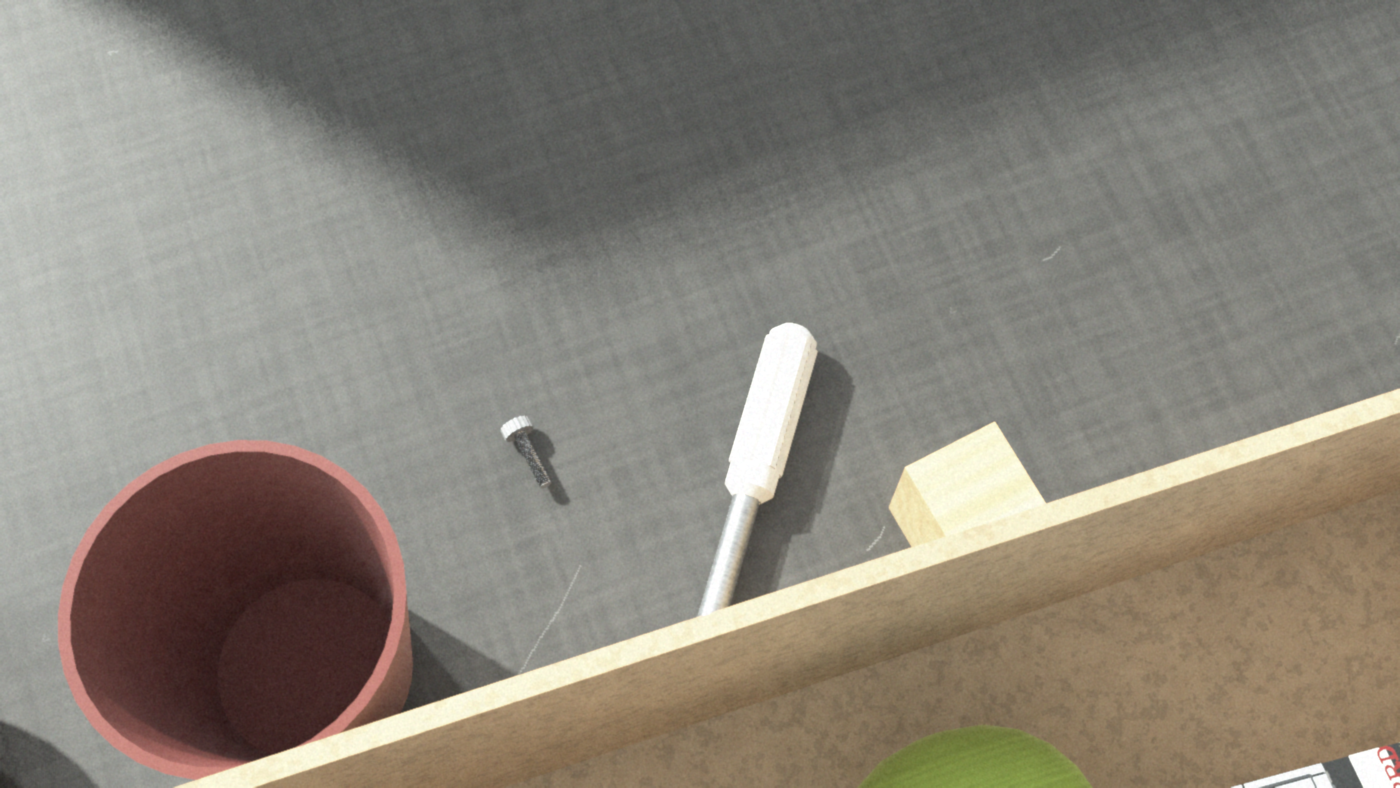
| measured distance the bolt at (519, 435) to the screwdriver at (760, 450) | 75mm |
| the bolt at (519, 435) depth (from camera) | 492mm |
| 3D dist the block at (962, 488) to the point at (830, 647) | 65mm |
